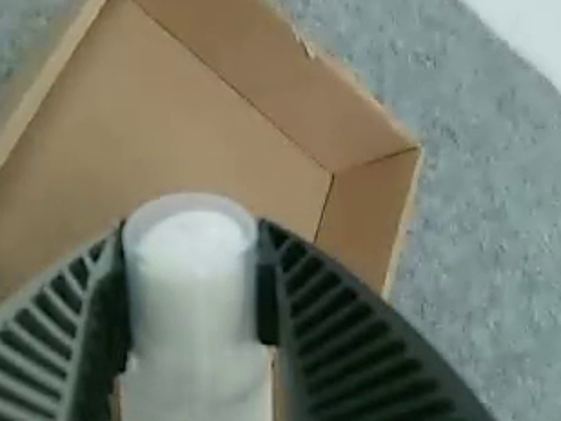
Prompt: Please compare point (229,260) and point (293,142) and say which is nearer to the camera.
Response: point (229,260)

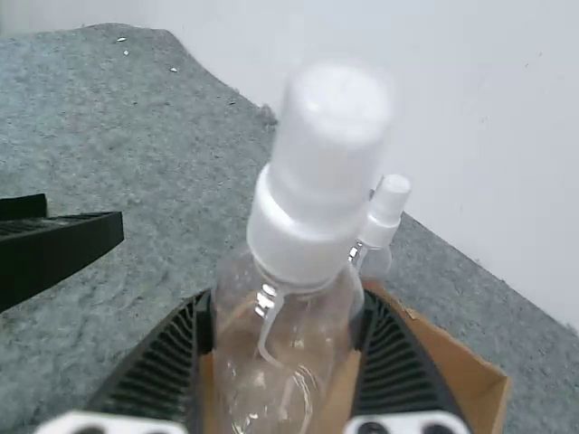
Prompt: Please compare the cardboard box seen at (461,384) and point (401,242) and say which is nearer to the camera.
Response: cardboard box seen at (461,384)

